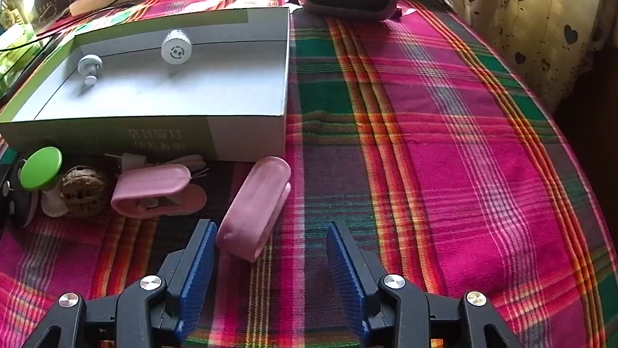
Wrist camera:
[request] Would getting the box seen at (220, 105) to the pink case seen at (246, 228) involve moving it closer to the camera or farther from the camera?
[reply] Closer
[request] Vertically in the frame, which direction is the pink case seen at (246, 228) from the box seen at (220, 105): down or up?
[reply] Down
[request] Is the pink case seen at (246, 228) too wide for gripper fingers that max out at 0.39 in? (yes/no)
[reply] Yes
